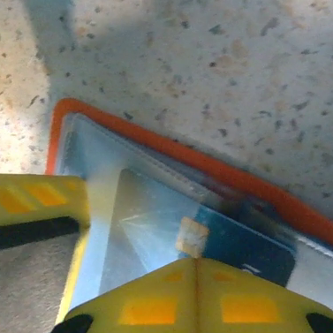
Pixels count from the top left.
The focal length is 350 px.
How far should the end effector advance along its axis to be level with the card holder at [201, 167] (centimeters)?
1.9 centimeters
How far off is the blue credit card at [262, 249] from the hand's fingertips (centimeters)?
1.9 centimeters
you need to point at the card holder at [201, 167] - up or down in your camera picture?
Up
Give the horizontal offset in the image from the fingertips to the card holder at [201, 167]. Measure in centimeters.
Right: 0.1 centimeters
